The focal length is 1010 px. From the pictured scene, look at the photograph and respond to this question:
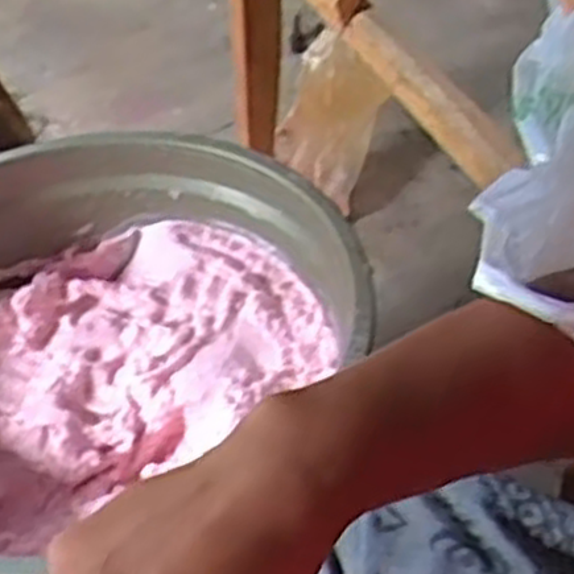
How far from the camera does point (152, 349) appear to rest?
80.6 cm

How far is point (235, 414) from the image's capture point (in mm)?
752

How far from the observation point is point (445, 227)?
1251mm

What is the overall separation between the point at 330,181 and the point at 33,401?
0.61 meters

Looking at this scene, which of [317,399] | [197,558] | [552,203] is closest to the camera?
[197,558]

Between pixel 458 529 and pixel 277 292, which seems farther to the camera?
pixel 277 292

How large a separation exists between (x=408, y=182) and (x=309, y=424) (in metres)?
1.03

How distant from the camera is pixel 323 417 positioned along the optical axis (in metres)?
0.35

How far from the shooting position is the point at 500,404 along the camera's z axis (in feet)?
1.28

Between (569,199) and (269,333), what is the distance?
386 millimetres

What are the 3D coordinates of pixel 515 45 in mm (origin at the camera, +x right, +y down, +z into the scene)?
(337, -354, 1508)

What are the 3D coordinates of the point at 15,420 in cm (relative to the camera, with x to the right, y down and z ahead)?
(-20.6, 10.2, 77.3)

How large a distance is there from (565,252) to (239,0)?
2.218 feet

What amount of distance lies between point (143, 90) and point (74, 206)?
0.61 metres

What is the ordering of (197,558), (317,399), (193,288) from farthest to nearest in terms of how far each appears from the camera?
(193,288) → (317,399) → (197,558)

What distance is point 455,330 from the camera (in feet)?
1.31

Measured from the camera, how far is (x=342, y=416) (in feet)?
1.16

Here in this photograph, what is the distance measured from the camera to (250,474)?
0.33 m

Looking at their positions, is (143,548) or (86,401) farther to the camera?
(86,401)

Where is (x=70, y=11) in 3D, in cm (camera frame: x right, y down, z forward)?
(-33.0, -42.0, 161.8)

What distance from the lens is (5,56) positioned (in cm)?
154.8

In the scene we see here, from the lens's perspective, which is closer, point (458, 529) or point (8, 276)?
point (458, 529)

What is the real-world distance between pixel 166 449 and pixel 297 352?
0.419ft
